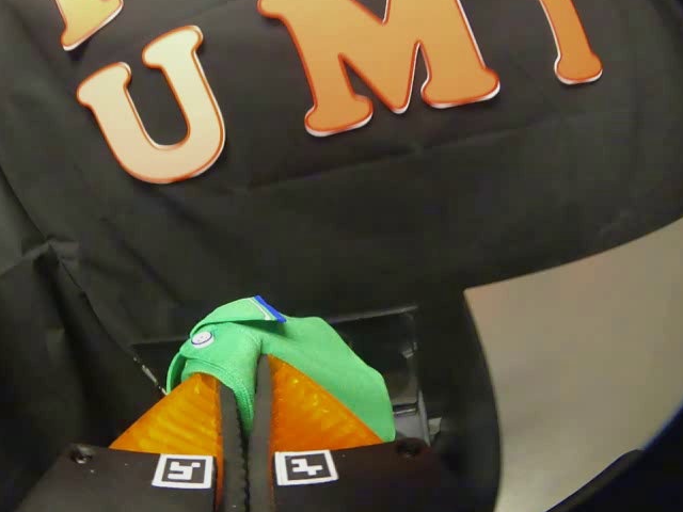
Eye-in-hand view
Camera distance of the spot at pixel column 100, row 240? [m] around 0.67 metres
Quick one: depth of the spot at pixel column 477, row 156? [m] around 0.59 metres
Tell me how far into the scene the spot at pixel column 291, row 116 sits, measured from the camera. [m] around 0.54 metres
